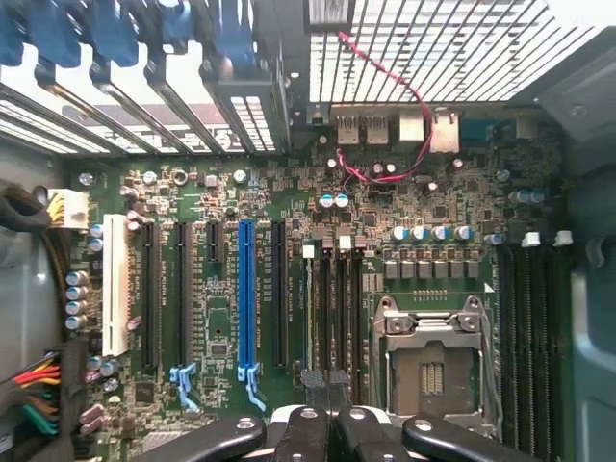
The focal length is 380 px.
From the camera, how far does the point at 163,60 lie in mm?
138

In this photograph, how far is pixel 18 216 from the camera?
0.189m

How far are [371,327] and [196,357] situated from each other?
0.113m

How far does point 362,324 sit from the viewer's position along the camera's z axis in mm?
241

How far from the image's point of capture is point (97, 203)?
0.246 m

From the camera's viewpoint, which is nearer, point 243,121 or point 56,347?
point 243,121

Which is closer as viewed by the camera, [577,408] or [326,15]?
[326,15]

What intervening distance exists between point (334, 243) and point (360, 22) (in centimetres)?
13.8

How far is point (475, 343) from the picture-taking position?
0.772 feet

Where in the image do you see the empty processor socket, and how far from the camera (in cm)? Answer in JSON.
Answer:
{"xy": [428, 372], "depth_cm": 24.0}

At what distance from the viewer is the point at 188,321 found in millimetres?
236

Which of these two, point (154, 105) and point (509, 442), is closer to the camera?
point (154, 105)

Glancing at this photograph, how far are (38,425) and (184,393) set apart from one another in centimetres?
7.9

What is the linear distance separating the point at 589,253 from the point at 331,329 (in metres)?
0.165

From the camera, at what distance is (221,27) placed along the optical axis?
4.85 inches

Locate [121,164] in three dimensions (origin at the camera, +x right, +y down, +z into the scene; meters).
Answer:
(-0.122, -0.047, 0.247)

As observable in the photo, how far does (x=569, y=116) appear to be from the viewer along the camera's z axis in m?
0.190

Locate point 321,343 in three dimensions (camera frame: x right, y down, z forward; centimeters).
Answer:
(0.9, 6.8, 24.0)
